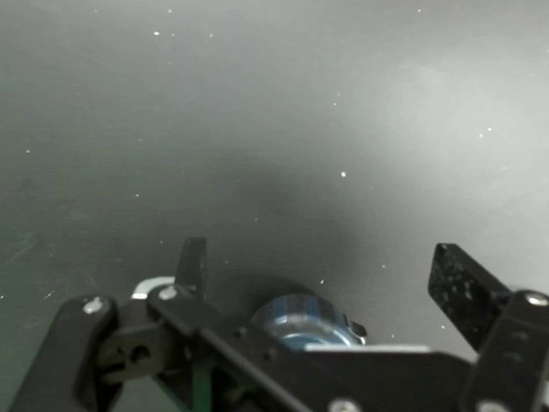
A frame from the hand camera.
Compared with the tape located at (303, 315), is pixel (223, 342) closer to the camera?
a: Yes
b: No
a: Yes
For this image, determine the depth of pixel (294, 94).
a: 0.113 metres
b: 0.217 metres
b: 0.217 metres
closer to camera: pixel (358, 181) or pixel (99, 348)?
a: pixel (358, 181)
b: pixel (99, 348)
b: pixel (99, 348)
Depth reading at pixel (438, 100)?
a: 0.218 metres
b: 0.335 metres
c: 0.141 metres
a: 0.218 metres
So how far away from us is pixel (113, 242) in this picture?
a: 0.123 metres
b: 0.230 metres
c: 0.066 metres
b: 0.230 metres
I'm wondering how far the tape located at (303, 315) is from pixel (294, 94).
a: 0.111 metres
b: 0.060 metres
a: 0.111 metres
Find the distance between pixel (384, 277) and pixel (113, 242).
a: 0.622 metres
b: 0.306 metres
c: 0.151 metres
c: 0.151 metres
